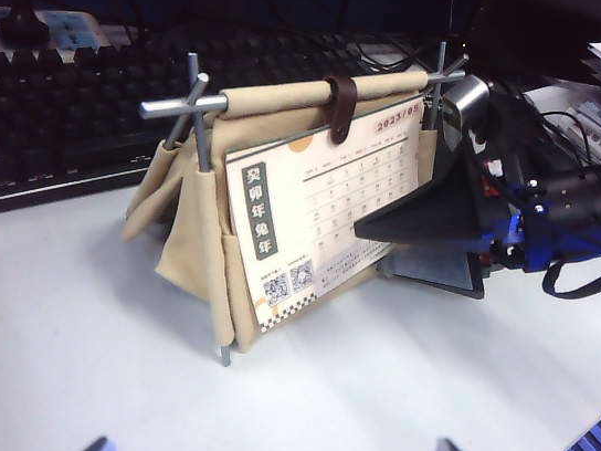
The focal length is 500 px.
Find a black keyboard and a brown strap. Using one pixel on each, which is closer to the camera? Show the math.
Black keyboard: at (53, 129), depth ≈ 37.7 cm
Brown strap: at (343, 104), depth ≈ 29.9 cm
Depths: 29.9 < 37.7
Answer: brown strap
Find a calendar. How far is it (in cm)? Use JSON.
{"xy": [302, 190], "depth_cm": 31.0}
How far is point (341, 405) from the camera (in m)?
0.321
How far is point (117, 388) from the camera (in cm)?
28.6
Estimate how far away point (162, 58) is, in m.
0.466
